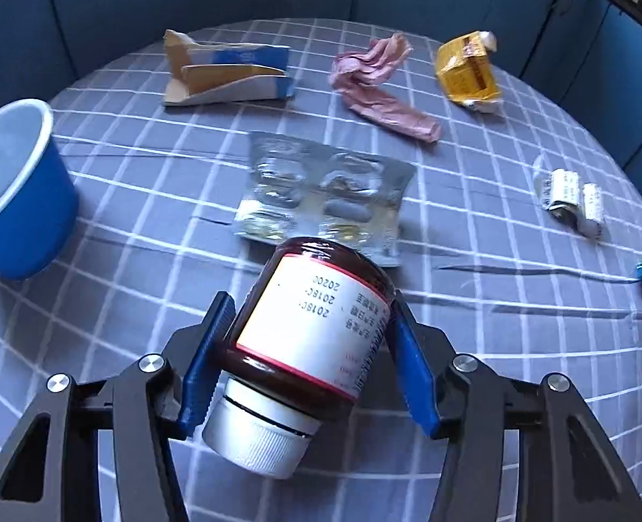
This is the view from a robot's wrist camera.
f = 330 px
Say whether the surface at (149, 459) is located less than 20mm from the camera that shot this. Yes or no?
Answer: no
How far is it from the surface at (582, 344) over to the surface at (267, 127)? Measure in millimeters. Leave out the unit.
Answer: 217
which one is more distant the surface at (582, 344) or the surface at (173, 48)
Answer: surface at (173, 48)
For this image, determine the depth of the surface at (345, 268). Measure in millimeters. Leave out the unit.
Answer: 94
